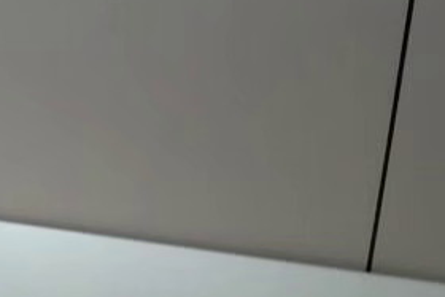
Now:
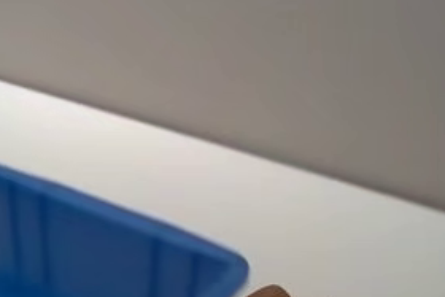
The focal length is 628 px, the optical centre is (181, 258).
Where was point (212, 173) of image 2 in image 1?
[56, 258]
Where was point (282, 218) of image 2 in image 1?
[119, 288]
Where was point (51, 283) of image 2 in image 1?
out of view
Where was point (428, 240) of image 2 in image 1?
[248, 286]
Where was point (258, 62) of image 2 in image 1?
[82, 154]
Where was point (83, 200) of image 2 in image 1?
out of view
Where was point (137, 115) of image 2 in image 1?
out of view
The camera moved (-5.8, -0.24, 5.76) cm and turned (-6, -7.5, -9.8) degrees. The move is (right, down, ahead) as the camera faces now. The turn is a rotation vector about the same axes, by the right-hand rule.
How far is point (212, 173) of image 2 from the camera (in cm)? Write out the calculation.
Match in image 1: (56, 258)
Lens distortion: small
With the camera's turn undone = (56, 258) rotated by (6, 7.5, 9.8) degrees = (146, 179)
Parallax in x = 146 - 212 = -66 px
Pixels from centre = 146 - 181 = -35 px
Depth = (focal length * move right - pixels from centre * move ahead) / parallax = (628 * (-5.8) - (-35) * 5.76) / (-66) = (-3642.4 - (-201.6)) / (-66) = -3440.8 / (-66) = 52.1 cm
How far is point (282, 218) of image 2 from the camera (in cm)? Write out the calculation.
Match in image 1: (119, 288)
Lens distortion: small
With the camera's turn undone = (119, 288) rotated by (6, 7.5, 9.8) degrees = (202, 218)
Parallax in x = 202 - 282 = -80 px
Pixels from centre = 202 - 181 = 21 px
Depth = (focal length * move right - pixels from centre * move ahead) / parallax = (628 * (-5.8) - 21 * 5.76) / (-80) = (-3642.4 - 120.96) / (-80) = -3763.36 / (-80) = 47.0 cm
